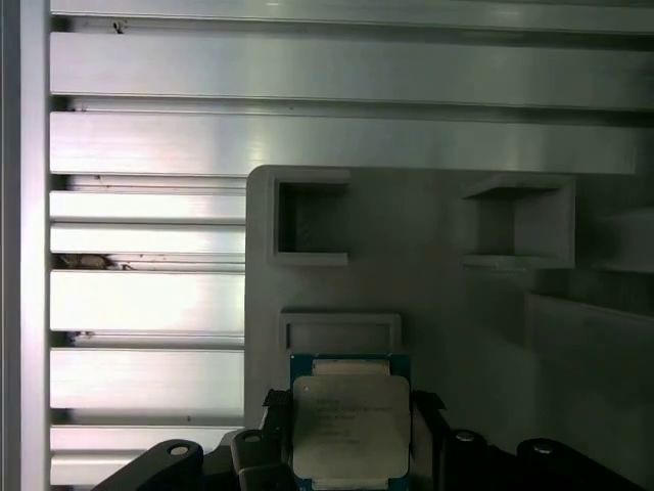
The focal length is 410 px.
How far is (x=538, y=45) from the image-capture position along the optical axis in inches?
8.19

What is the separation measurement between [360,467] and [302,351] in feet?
0.20

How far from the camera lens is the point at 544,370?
0.671 feet

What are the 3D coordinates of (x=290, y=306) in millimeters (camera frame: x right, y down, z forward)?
(-18, 27, 199)

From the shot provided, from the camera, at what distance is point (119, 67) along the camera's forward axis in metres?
0.20

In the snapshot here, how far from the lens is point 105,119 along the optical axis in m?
0.20

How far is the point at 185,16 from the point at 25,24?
7.9cm

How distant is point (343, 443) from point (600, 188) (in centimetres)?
17.7

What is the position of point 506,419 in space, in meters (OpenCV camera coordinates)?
(0.092, 0.086, 0.205)

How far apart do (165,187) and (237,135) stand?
4.6 cm

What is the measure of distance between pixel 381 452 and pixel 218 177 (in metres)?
0.14

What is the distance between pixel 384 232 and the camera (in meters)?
0.20

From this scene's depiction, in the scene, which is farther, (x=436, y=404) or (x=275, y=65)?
(x=275, y=65)

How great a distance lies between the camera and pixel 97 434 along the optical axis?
0.21 m

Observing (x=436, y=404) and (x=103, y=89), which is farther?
(x=103, y=89)

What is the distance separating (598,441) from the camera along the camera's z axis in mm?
206

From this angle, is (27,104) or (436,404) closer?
(436,404)

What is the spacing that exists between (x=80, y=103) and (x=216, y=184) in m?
0.08

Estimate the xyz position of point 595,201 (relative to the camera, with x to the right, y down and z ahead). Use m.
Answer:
(0.136, -0.025, 0.203)

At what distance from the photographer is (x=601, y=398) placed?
0.20 meters

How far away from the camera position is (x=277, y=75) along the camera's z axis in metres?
0.20
